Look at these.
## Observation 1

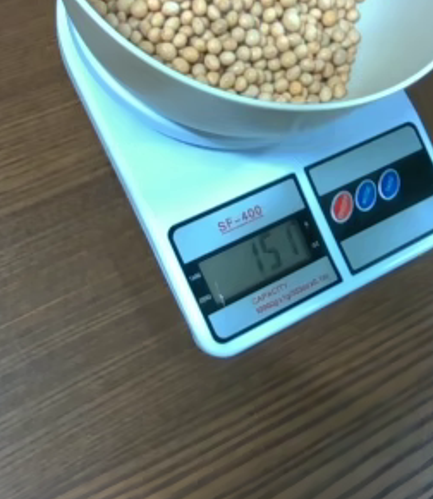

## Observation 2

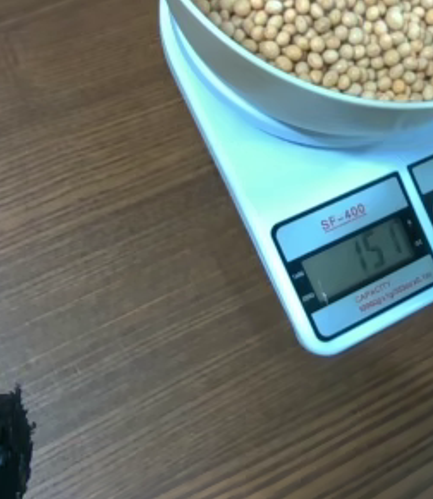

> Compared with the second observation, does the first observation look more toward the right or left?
right
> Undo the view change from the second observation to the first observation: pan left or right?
left
